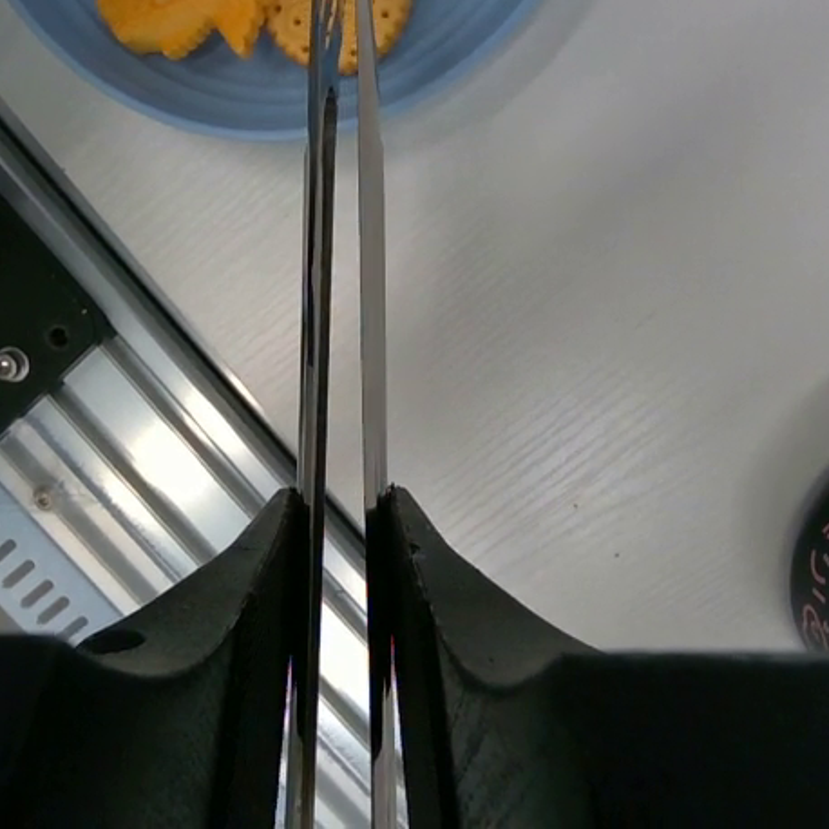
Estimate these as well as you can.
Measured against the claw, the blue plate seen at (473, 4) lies right.
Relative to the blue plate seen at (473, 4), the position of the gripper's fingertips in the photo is lower.
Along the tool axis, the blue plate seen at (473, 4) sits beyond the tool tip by 0.155 metres.
